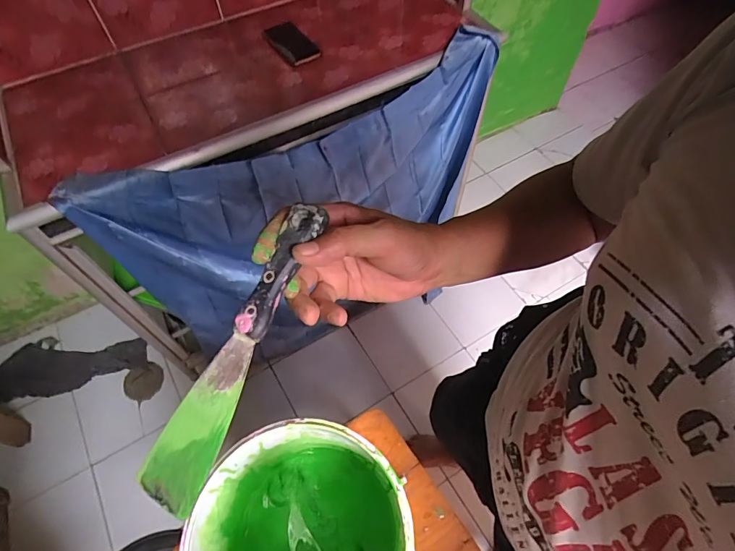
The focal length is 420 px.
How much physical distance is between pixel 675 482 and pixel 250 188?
2.730ft

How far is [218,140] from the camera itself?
2.587 feet

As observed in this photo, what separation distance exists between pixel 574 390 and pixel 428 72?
0.793 m

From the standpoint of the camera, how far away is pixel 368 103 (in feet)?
2.895

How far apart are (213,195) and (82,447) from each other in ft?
3.398

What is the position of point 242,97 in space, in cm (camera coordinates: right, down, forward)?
(-27.6, -39.3, 92.5)

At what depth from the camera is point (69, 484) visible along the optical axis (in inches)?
49.98

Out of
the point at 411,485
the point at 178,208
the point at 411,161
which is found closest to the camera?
the point at 411,485

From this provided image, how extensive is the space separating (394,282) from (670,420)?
0.193 metres

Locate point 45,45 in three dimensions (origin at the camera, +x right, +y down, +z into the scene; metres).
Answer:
(-0.751, -0.537, 0.975)

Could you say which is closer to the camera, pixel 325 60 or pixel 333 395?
pixel 325 60

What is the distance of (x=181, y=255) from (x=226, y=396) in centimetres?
74.3

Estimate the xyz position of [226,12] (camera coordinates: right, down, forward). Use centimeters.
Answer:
(-36.5, -68.2, 108.5)

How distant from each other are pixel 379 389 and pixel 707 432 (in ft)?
3.974

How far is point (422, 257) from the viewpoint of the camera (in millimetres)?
307

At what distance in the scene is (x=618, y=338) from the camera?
0.261 m

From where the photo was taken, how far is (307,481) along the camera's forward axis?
504 mm

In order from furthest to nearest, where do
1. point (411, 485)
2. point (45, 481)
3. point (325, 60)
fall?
point (45, 481) → point (325, 60) → point (411, 485)

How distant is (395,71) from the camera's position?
877 mm

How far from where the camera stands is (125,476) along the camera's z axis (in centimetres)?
127.5

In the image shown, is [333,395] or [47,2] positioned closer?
[47,2]

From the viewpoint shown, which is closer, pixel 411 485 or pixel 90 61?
pixel 411 485

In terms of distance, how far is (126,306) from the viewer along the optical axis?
991 mm
